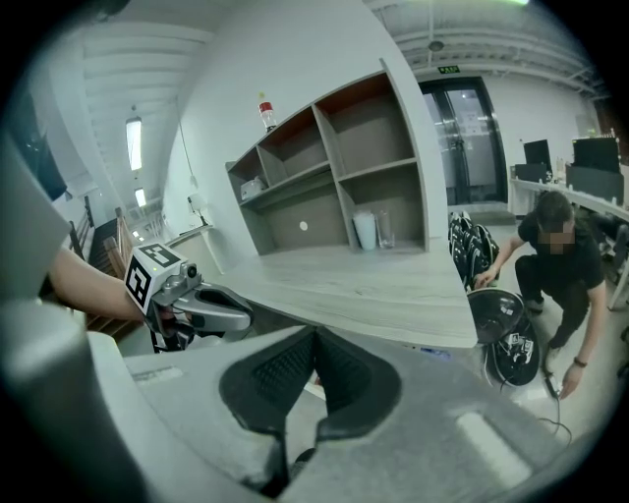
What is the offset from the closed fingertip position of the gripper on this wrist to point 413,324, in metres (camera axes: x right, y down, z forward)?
(0.175, 0.075, 0.109)

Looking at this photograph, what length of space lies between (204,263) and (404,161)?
4.671 ft

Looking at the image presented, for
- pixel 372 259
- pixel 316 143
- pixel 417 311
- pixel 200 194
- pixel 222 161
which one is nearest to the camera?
pixel 417 311

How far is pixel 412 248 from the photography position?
461mm

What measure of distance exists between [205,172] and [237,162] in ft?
2.553

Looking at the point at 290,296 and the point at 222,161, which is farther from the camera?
the point at 222,161

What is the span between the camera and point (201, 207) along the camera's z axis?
1.279 m

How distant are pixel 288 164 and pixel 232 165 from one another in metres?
0.335

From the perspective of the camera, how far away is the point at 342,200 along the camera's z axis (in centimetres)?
49.3

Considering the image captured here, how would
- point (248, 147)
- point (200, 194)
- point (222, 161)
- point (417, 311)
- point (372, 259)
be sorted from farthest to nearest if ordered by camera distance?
1. point (200, 194)
2. point (222, 161)
3. point (248, 147)
4. point (372, 259)
5. point (417, 311)

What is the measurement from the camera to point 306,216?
76.0 cm

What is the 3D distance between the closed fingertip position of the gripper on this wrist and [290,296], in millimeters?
326

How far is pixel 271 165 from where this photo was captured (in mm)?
623

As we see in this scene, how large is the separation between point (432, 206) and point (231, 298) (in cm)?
64.3

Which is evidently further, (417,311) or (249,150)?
(249,150)

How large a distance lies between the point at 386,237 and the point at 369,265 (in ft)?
0.490

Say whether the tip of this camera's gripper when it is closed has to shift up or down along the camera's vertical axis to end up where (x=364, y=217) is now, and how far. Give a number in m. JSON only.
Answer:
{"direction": "up", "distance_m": 0.173}

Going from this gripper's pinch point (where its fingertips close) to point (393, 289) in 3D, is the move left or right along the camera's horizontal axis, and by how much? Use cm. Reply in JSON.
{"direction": "right", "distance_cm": 18.6}

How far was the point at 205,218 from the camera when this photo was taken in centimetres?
136.1

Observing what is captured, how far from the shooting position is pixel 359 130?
17.71 inches

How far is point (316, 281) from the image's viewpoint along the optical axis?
17.79 inches

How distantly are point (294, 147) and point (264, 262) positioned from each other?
59.8 centimetres

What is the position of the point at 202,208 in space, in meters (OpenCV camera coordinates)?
(-1.189, -0.442, 1.305)

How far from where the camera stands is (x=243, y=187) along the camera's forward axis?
0.764 metres

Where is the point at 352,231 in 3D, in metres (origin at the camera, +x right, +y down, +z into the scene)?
(0.136, -0.074, 0.549)

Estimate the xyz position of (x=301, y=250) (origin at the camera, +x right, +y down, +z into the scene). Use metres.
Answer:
(-0.082, -0.004, 0.804)

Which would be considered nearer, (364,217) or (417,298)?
(417,298)
